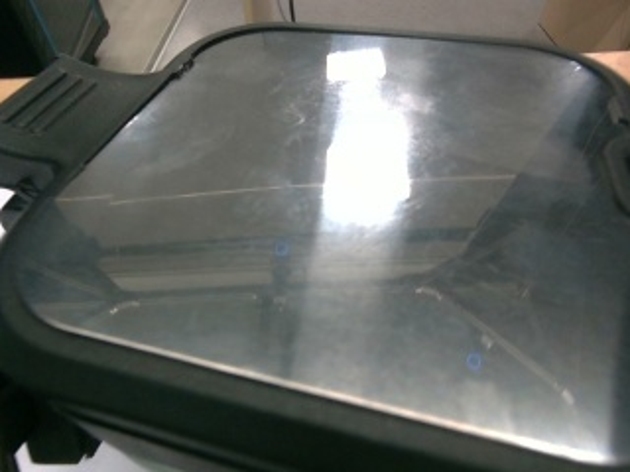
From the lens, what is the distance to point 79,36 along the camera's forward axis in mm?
1217

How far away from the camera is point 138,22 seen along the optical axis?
1640 mm

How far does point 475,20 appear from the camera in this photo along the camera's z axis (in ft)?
5.625

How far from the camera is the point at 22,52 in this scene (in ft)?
2.957
